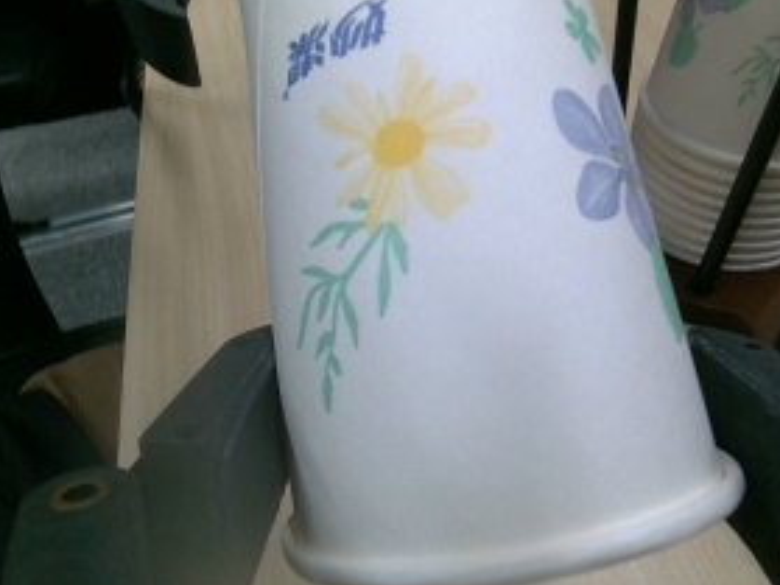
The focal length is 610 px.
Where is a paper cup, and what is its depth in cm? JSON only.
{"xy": [507, 460], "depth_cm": 5.3}
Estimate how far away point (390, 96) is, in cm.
6.1
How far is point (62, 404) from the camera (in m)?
0.294
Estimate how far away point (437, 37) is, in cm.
6.1
